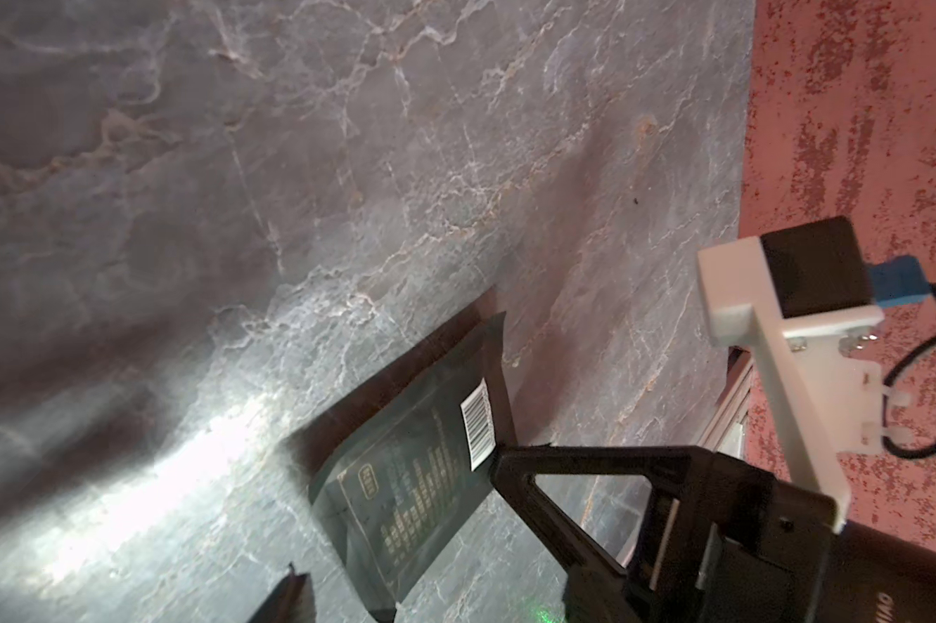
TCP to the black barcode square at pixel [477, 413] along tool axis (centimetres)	8.7
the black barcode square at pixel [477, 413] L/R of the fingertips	right
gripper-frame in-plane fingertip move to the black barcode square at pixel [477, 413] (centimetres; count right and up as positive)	[1.4, -2.2]
